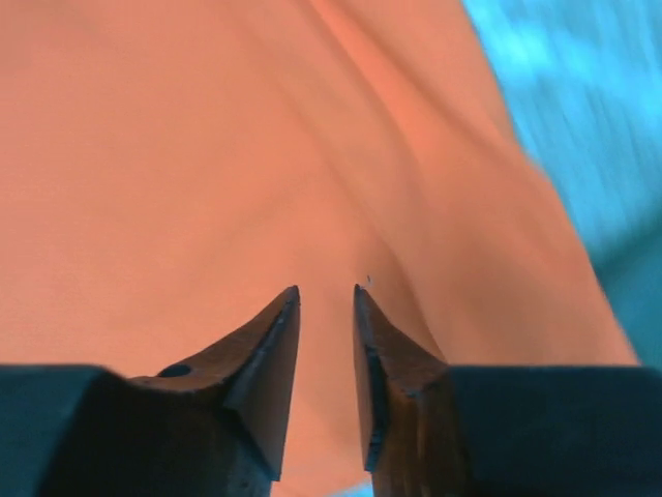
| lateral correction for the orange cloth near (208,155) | left |
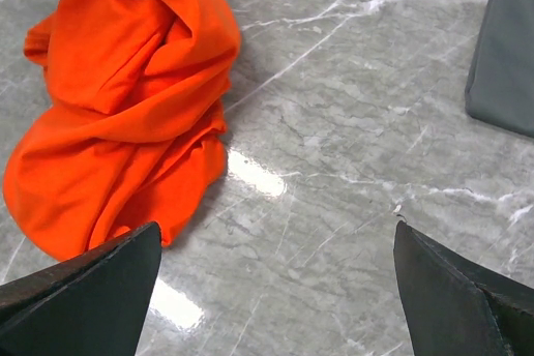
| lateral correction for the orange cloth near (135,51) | left |
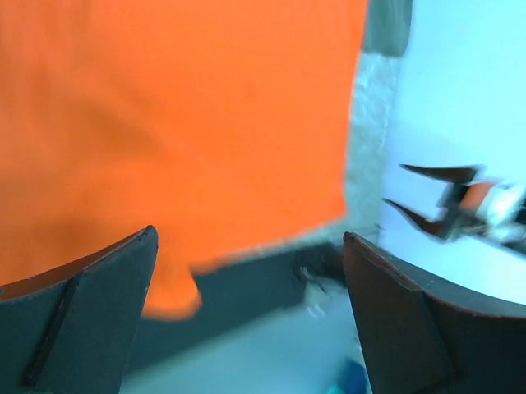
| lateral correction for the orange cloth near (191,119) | left |
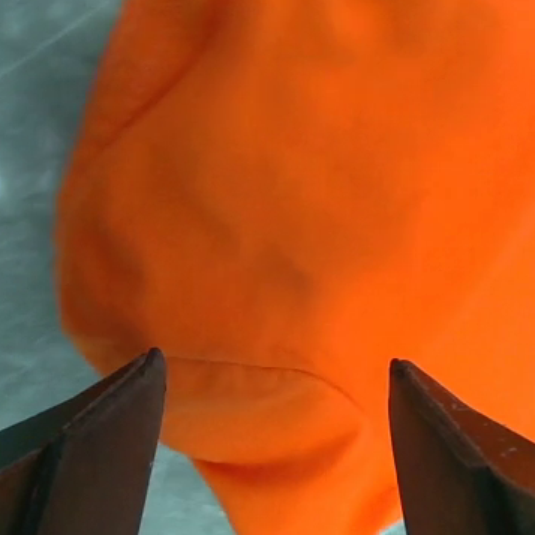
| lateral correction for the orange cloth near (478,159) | right |
